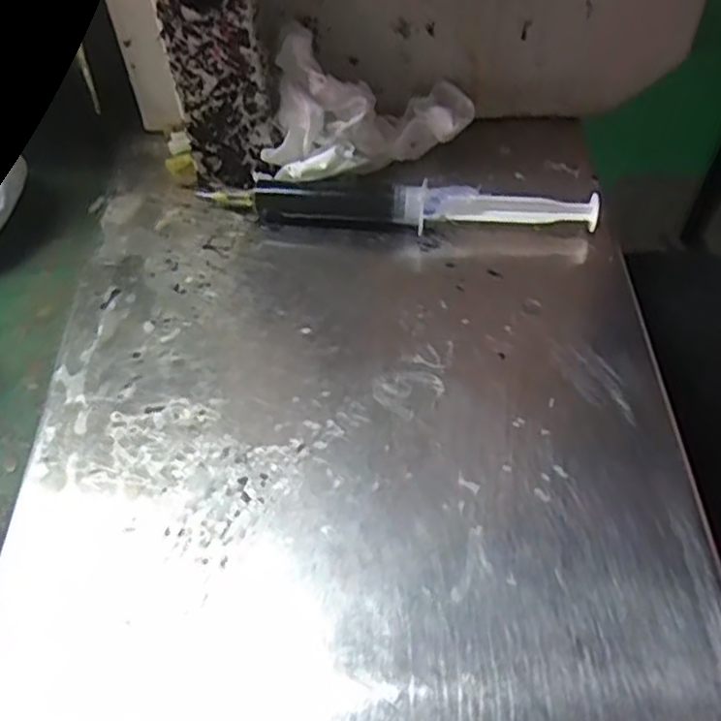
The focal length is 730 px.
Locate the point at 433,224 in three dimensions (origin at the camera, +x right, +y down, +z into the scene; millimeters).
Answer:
(33, -61, 325)

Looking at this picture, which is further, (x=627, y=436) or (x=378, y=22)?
(x=378, y=22)

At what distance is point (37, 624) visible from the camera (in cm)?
22.9

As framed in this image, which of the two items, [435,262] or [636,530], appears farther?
[435,262]

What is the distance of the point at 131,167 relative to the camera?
364 millimetres

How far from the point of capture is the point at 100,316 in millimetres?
307

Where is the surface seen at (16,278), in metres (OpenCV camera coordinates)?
(-0.171, -0.041, 0.364)

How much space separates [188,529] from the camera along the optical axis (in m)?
0.247

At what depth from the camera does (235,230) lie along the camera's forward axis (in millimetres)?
334

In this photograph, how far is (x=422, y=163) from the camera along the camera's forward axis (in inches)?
14.03

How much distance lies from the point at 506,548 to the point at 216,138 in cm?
22.1

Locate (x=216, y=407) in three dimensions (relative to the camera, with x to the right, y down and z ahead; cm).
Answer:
(-5.5, 1.8, 27.7)

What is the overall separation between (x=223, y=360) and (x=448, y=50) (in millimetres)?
184

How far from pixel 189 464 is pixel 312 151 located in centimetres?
16.1

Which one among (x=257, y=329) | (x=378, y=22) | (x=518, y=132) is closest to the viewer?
(x=257, y=329)

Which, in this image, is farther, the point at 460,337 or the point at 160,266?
the point at 160,266

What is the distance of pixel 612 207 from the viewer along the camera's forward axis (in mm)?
1341

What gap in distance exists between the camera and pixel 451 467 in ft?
0.846

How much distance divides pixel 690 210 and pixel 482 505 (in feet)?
3.958

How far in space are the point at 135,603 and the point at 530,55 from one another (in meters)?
0.295

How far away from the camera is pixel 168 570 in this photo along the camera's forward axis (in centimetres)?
23.9

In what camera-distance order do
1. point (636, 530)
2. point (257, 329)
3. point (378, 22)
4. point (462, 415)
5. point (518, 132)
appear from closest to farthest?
1. point (636, 530)
2. point (462, 415)
3. point (257, 329)
4. point (378, 22)
5. point (518, 132)

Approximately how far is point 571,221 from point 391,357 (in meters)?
0.105
